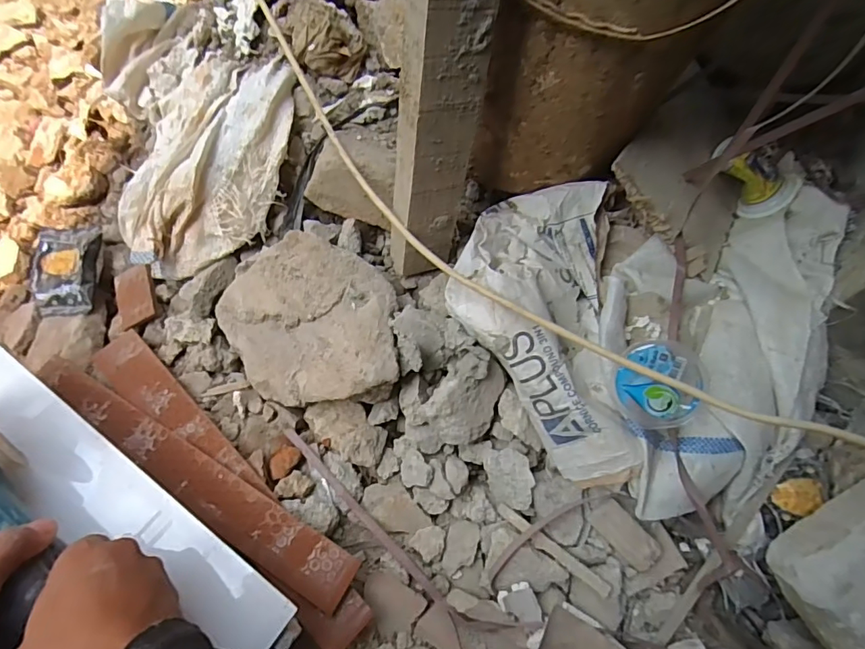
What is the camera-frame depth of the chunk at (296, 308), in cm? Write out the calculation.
Opposite edges: (214, 310), (394, 309)
True size across the view ≈ 19.3 cm
Apparent size = √((394 - 214)² + (310 - 309)²) = 180 px
Focal length ≈ 490 px
Distance from the camera = focal length · true size / apparent size = 490 · 19.3 / 180 = 52.5 cm
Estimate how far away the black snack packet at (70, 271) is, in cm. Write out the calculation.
Opposite edges: (66, 229), (66, 316)
True size across the view ≈ 10.8 cm
Apparent size = 316 - 229 = 87 px
Distance from the camera = focal length · true size / apparent size = 490 · 10.8 / 87 = 60.8 cm
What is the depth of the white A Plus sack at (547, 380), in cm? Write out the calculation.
Opposite edges: (545, 188), (583, 486)
True size across the view ≈ 29.6 cm
Apparent size = √((583 - 545)² + (486 - 188)²) = 300 px
Distance from the camera = focal length · true size / apparent size = 490 · 29.6 / 300 = 48.3 cm
